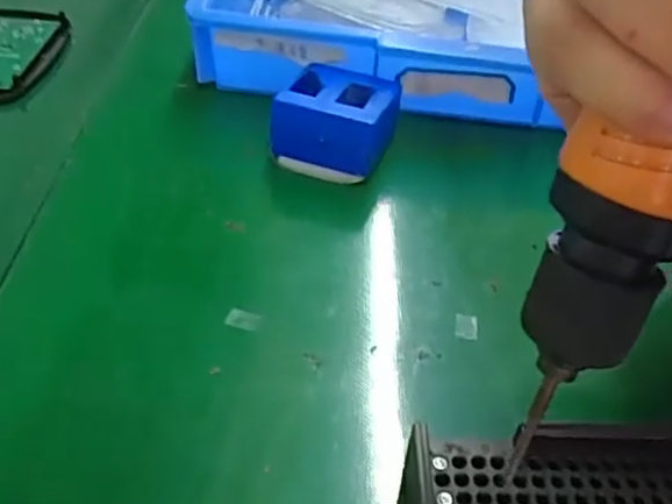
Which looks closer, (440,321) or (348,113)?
(440,321)

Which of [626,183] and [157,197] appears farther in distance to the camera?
[157,197]

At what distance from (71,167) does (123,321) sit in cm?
10.1

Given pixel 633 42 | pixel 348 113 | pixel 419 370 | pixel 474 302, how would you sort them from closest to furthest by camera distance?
pixel 633 42, pixel 419 370, pixel 474 302, pixel 348 113

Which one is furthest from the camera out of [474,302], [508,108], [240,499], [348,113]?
[508,108]

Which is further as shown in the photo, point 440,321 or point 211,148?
point 211,148

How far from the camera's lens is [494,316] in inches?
10.92

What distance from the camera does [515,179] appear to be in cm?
38.5

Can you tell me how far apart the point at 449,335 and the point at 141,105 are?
210 mm

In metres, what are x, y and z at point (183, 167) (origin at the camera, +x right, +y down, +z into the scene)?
(-0.072, -0.040, 0.335)

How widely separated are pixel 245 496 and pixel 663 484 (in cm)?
12.8

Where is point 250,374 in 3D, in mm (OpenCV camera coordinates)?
(-30, 44, 252)

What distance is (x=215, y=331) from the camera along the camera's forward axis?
265 mm

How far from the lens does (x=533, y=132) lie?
383 millimetres

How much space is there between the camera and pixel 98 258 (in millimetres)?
288

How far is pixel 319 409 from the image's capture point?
241 mm

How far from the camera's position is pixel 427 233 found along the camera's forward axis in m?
0.313

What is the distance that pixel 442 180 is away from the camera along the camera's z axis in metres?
0.387

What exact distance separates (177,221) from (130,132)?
0.231 ft

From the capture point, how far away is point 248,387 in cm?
24.7

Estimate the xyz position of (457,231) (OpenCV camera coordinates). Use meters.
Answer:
(0.056, -0.010, 0.319)

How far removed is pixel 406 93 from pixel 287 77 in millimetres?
64

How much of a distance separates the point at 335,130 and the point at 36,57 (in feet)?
0.626
